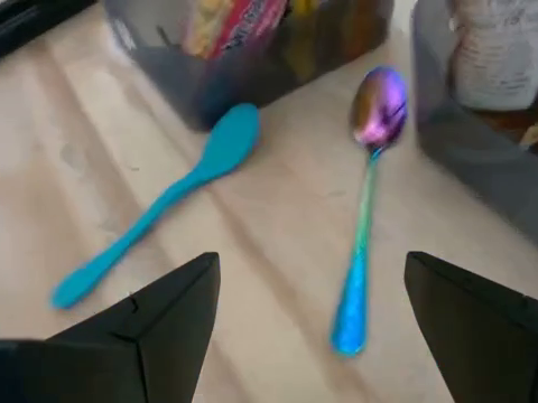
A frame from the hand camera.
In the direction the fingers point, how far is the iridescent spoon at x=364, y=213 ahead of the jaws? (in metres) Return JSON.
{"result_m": 0.104}

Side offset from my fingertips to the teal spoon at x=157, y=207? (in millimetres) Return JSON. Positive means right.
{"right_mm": -92}

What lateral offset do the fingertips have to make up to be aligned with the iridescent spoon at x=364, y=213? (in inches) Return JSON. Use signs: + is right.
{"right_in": 1.6}

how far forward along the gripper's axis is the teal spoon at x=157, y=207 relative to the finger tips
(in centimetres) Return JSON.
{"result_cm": 13.5}

